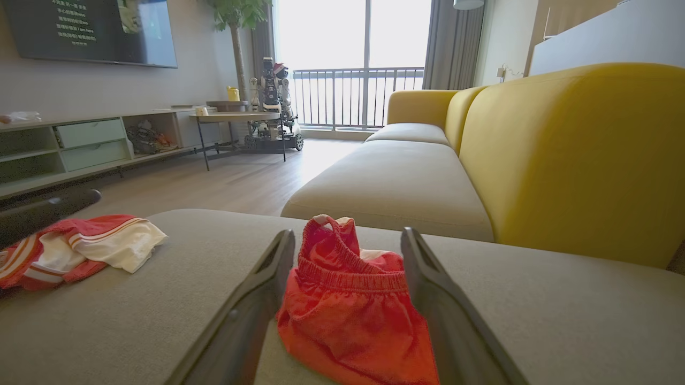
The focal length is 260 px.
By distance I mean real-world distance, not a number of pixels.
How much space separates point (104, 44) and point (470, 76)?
12.317 ft

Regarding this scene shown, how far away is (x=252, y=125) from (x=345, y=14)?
6.902 feet

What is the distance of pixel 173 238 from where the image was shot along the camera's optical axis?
18.26 inches

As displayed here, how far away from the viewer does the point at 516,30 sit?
1.742 meters

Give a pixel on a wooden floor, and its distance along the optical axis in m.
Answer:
(225, 182), 2.075 m

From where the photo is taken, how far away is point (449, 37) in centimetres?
321.7

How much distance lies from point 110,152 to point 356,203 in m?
2.175

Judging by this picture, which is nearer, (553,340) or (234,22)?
(553,340)

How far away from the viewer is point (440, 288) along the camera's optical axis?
75 mm

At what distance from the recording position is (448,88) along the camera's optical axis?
342.4cm

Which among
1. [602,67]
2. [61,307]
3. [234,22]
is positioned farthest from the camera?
[234,22]

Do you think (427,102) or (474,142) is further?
(427,102)

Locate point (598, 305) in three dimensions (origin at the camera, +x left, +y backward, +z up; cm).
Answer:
(-31.0, -30.7, -11.1)

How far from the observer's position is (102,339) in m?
0.269

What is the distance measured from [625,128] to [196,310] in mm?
733

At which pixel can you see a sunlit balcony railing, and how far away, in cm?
(364, 96), 394.0 cm

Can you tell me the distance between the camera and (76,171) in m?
1.714

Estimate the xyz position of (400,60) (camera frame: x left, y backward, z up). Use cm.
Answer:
(-80.3, -364.3, 213.2)

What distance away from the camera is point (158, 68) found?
2551 millimetres
